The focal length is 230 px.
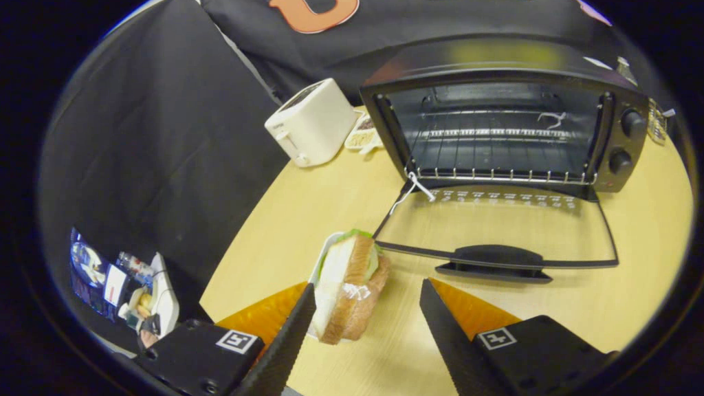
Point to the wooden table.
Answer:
(644, 243)

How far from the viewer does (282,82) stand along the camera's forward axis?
2.429 ft

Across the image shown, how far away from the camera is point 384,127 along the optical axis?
24.2cm

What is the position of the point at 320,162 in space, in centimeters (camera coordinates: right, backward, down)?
(-7.4, -51.8, -9.5)

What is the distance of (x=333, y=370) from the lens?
0.192 m

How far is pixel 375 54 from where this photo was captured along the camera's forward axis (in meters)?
0.535

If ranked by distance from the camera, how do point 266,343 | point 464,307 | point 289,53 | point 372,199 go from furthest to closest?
1. point 289,53
2. point 372,199
3. point 464,307
4. point 266,343

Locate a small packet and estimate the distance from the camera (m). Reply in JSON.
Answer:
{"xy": [362, 137], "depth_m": 0.503}

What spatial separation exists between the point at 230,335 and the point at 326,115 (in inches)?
19.45

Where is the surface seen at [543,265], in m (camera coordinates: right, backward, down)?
(0.166, -0.134, 0.067)

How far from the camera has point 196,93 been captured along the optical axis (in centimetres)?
59.2

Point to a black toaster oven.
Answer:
(616, 133)

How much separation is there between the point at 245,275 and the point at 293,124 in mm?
355

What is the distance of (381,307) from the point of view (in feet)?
0.782

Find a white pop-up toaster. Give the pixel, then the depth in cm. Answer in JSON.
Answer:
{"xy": [311, 123], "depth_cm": 44.4}

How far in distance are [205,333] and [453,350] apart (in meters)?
0.110

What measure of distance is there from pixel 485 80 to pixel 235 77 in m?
0.890

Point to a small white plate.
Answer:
[320, 260]

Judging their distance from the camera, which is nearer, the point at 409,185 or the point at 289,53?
the point at 409,185

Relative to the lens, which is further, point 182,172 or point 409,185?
point 182,172

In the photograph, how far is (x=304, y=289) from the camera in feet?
0.432

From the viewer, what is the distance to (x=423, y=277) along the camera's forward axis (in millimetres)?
245
